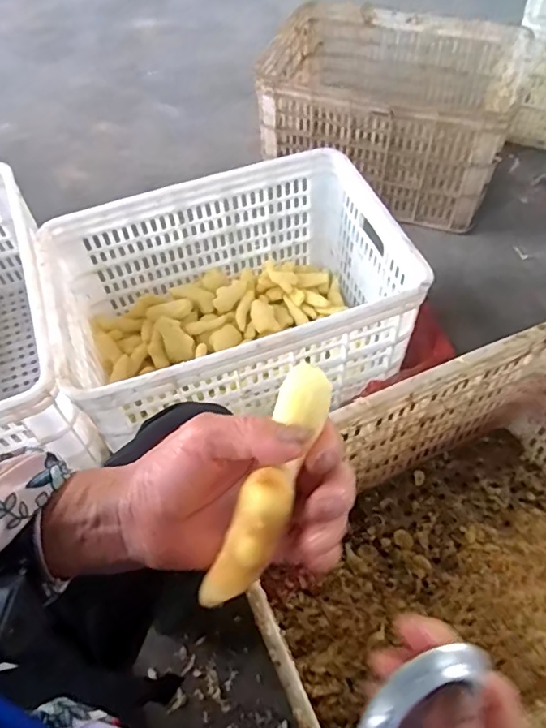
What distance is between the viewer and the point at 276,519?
0.815ft

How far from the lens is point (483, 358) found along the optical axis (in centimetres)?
65.1

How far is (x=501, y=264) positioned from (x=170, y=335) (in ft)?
2.250

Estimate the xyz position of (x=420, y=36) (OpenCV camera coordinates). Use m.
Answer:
(0.333, -0.738, 1.173)

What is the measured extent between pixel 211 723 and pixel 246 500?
23.65 inches

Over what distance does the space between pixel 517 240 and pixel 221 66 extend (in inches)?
40.60

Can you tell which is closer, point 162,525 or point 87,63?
point 162,525

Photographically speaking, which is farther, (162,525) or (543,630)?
(543,630)

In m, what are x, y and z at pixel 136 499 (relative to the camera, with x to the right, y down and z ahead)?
(-0.069, 0.069, 0.267)

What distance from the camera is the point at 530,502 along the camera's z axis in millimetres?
809

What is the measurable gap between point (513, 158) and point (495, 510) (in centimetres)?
90.6

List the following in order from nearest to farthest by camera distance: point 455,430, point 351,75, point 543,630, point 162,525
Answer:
point 162,525
point 543,630
point 455,430
point 351,75

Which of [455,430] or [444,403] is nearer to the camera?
[444,403]

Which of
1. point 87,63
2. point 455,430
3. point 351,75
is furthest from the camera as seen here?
point 87,63

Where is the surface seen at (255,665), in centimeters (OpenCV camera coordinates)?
(-2.4, 41.0, 72.1)

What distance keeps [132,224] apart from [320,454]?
716 mm

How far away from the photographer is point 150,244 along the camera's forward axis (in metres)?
0.921

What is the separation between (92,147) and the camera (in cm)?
137.6

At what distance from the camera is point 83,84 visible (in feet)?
5.135

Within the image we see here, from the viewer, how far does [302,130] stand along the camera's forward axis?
1.107m

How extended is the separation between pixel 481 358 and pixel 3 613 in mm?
572

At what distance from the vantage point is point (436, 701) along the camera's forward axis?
0.213m

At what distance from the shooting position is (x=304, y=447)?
245mm
